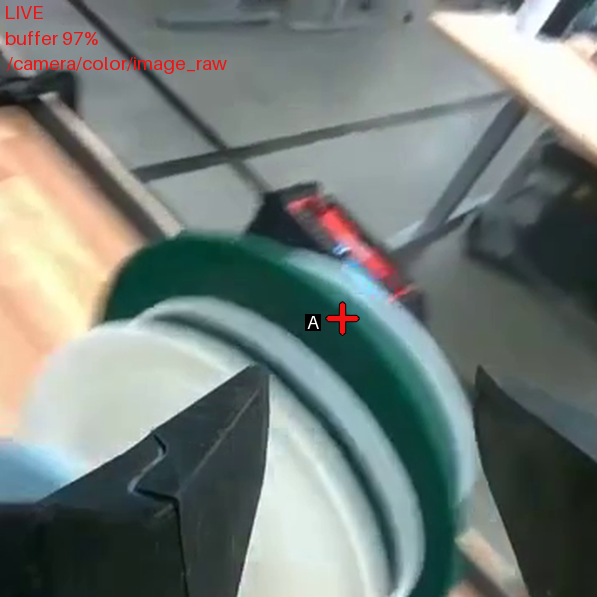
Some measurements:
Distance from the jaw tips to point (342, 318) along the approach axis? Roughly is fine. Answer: Depth-wise, along the approach, point (342, 318) lies in front of the fingers by 0.12 m.
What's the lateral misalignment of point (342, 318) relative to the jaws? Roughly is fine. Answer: The sideways correction needed to align the end effector with point (342, 318) is 0.01 m left.
